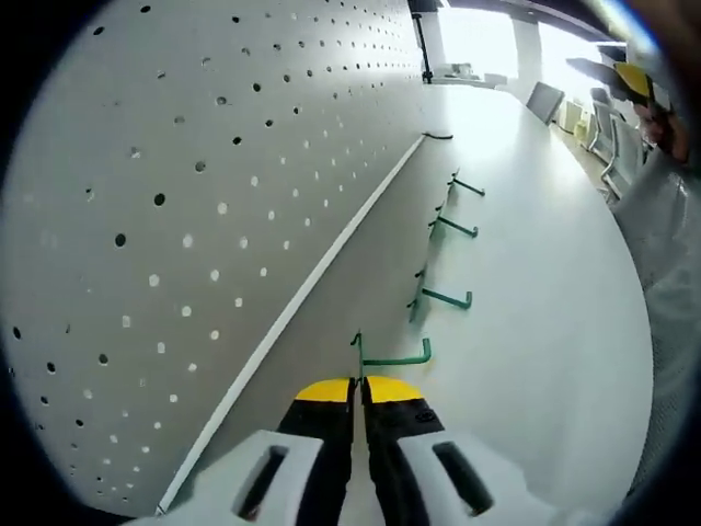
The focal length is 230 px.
The depth at the point at [161, 202] is 0.073 m.
The straight-line distance between the point at [506, 183] and the point at [489, 123] is 0.364 m.
Between the point at [391, 199] and the point at [502, 297], the one more in the foreground is the point at [502, 297].
The z-distance from the camera to the point at [489, 123] is 0.443 m.
The camera sees the point at [331, 139] at a depth of 0.165 m.
Seen from the camera, the point at [506, 183] lies at a depth of 0.245 m.
